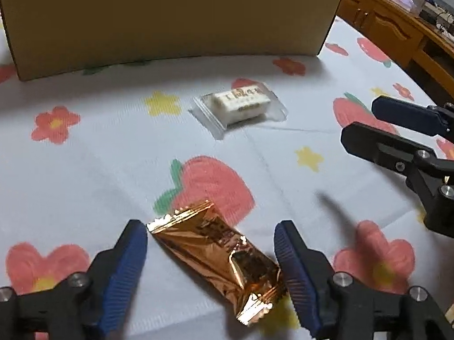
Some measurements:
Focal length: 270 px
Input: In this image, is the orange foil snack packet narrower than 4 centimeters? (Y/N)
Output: Y
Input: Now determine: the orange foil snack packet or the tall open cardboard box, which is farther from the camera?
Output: the tall open cardboard box
